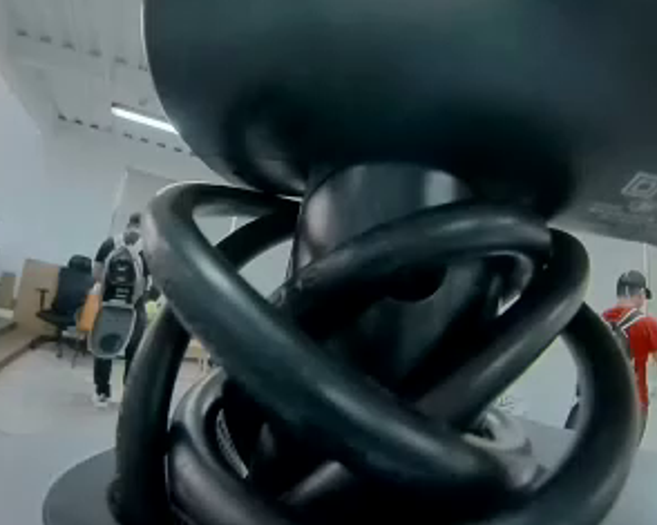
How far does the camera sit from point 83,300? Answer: It's roughly 3594 mm from the lens.
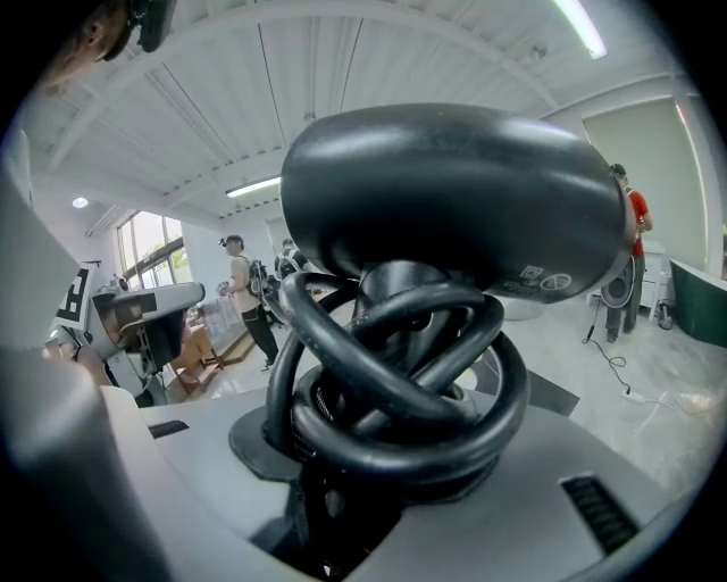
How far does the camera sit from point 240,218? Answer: It's roughly 3444 mm from the lens.
